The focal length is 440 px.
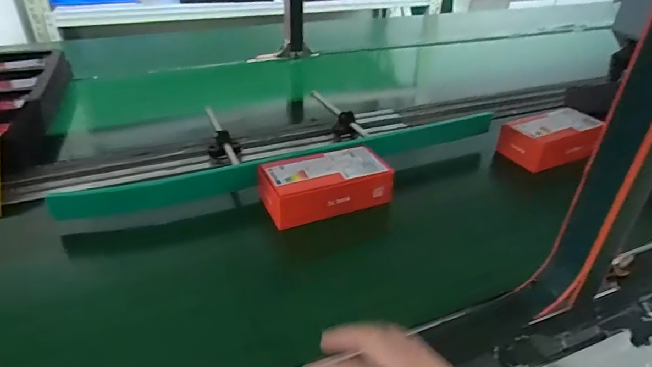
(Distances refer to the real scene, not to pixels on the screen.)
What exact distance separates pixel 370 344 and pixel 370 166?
1.116ft

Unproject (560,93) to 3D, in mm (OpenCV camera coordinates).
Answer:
(484, -186, 905)

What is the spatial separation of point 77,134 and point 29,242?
1.719 meters

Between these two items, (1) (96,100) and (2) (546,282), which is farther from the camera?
(1) (96,100)

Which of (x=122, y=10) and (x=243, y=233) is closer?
(x=243, y=233)

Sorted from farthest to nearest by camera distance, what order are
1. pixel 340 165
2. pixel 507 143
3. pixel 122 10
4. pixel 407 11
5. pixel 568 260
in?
pixel 407 11
pixel 122 10
pixel 507 143
pixel 340 165
pixel 568 260

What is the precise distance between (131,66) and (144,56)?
0.084 meters

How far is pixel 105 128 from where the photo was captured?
7.023 feet

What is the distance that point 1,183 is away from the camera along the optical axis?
0.624m

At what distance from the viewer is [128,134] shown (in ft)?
7.047

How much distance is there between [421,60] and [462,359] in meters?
2.250

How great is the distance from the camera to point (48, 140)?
0.824 m

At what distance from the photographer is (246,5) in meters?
2.088

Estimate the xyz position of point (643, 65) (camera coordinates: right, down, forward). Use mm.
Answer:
(268, -100, 370)

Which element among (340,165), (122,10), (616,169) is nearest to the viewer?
(616,169)

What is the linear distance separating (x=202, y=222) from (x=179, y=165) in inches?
5.11

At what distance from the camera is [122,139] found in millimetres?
2154

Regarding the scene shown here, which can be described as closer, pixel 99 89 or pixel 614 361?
pixel 614 361

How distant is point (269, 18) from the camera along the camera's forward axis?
214.4 centimetres

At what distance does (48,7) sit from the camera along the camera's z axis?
167.6 cm

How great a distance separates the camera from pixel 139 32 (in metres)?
2.134

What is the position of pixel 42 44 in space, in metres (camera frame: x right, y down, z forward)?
(-1.116, -0.549, 1.725)

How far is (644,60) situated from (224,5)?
6.553 feet
